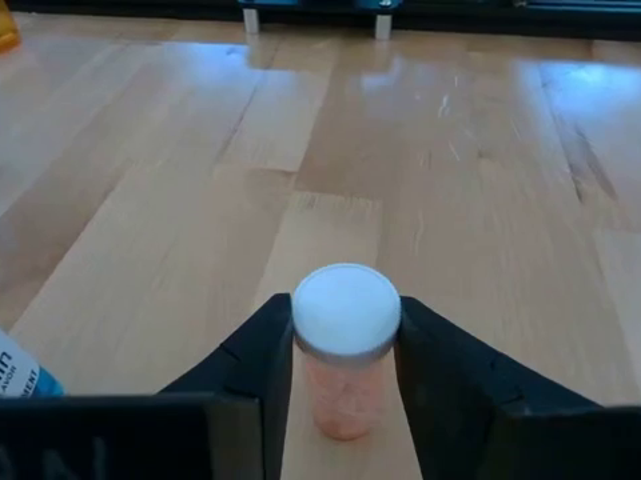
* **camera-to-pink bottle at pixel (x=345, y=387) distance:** 11 centimetres.
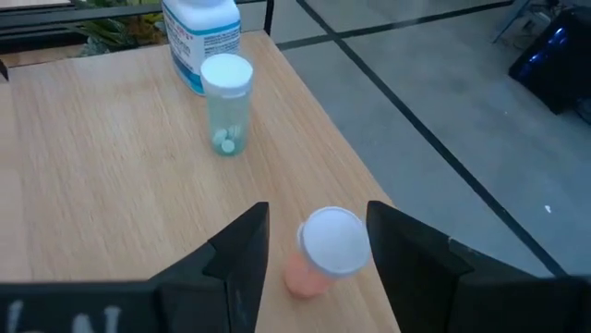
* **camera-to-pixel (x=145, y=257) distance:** 15 centimetres.
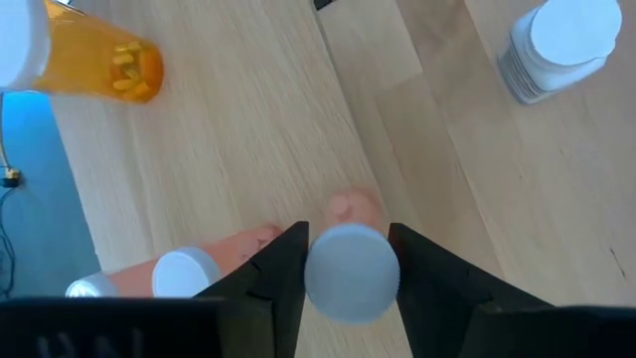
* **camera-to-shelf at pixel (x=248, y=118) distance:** 17 centimetres.
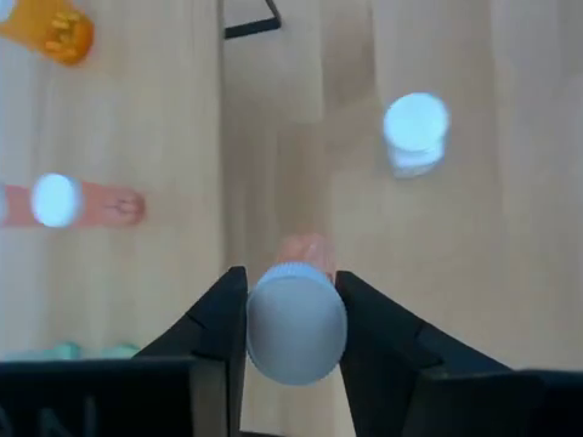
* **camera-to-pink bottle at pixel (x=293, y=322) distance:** 9 centimetres.
